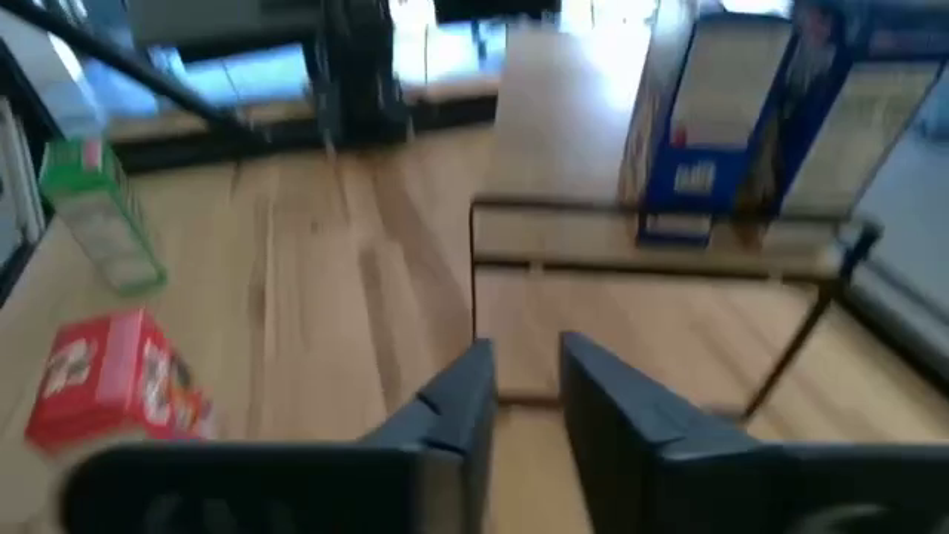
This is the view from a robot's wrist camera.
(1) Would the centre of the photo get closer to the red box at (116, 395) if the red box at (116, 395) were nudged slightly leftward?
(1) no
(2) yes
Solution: (1)
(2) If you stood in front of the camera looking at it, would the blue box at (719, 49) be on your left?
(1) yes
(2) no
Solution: (1)
